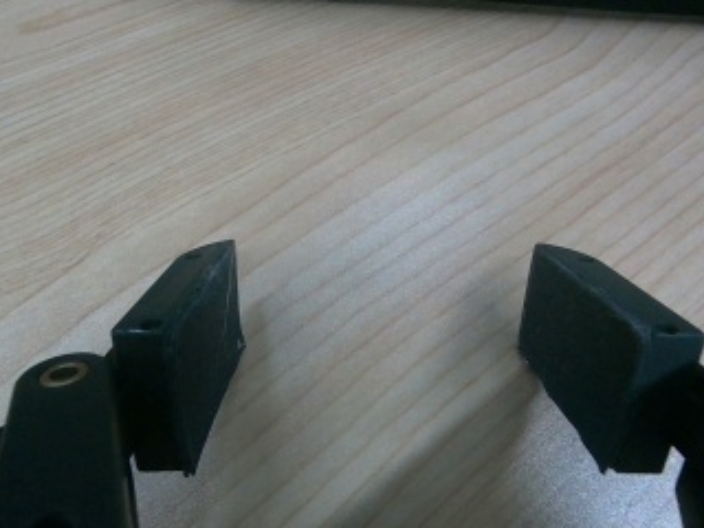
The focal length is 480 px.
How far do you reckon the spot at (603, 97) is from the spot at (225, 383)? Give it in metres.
Roughly 0.133 m.
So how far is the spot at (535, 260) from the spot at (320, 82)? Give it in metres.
Roughly 0.088 m.
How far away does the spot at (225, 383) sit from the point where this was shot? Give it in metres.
Roughly 0.089 m.
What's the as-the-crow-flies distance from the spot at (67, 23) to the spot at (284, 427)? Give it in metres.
Roughly 0.149 m.
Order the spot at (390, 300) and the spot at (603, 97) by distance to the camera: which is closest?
The spot at (390, 300).
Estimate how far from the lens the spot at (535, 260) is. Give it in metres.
Roughly 0.087 m.
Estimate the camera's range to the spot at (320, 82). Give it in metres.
Roughly 0.142 m.
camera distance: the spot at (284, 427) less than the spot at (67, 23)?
Yep.
